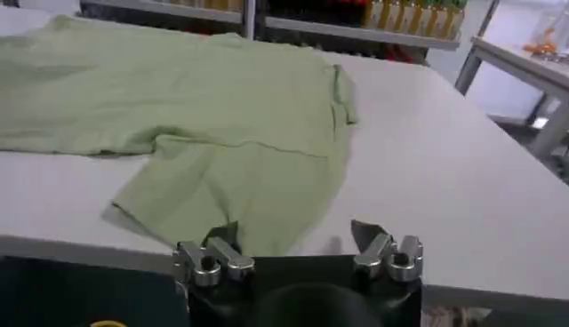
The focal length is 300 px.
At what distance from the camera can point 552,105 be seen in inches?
85.15

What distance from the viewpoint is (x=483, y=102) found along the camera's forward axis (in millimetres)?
2174
